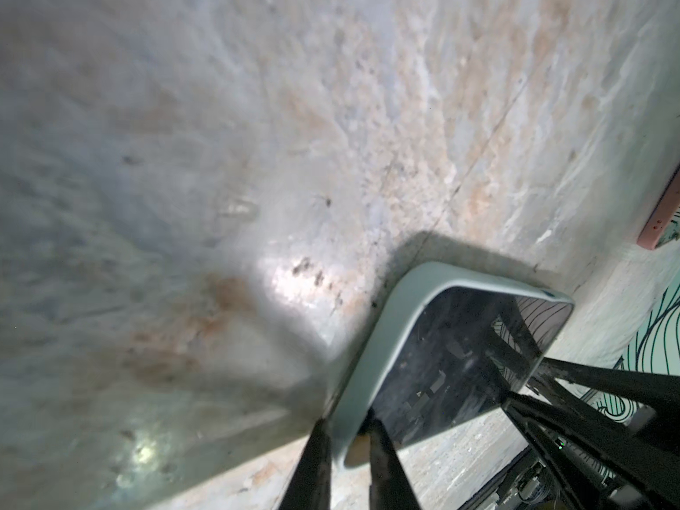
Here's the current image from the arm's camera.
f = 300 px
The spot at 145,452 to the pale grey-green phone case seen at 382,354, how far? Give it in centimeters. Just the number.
6.0

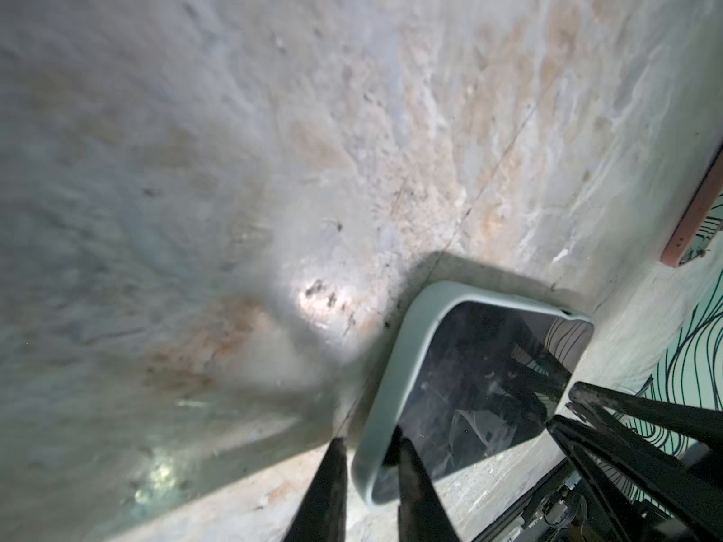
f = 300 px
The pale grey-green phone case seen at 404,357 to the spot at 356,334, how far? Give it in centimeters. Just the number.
1.5

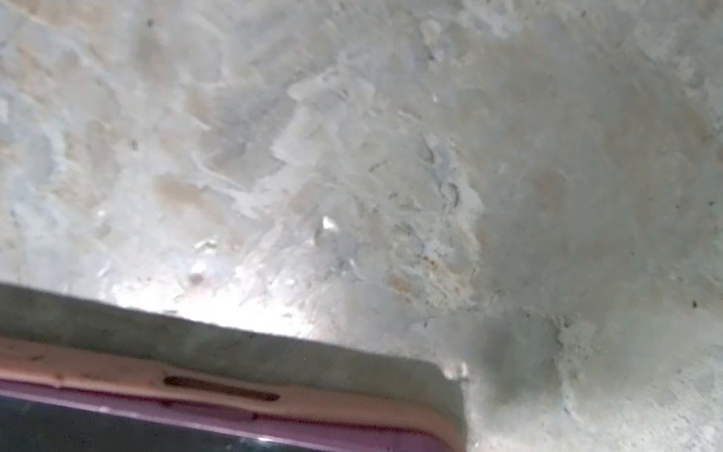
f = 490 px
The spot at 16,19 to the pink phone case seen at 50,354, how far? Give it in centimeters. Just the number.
5.6

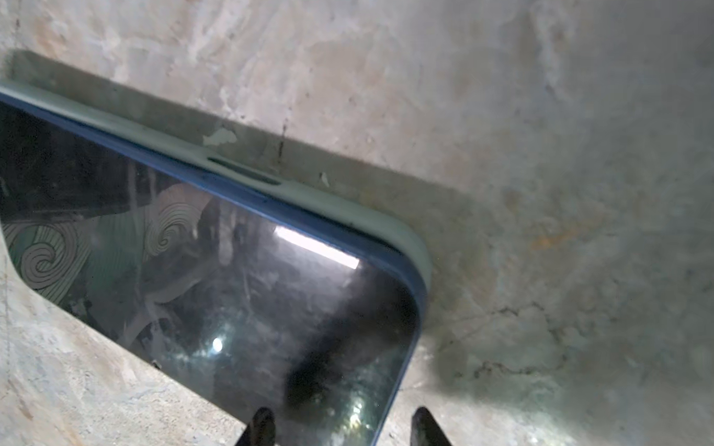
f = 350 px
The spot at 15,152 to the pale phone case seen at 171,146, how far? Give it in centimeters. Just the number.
5.7

